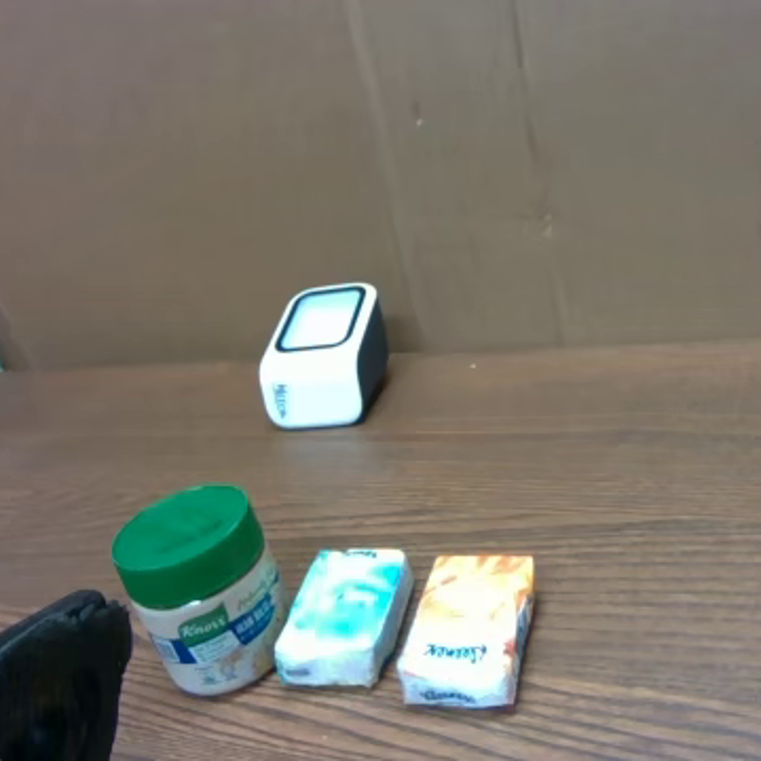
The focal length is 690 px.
(1) Can you tell how far the white-and-teal tissue pack is from the camera (cm)?
Solution: 32.3 cm
(2) Estimate the left/right move needed to align the gripper with the jar at pixel (x=195, y=563). In cm, please.
Solution: left: 12.8 cm
(3) In the tool frame, what's the up/down move from the current aim to the white-and-teal tissue pack (cm)?
Solution: down: 17.7 cm
(4) Would a move to the left bring the gripper in line with the white-and-teal tissue pack?
Solution: yep
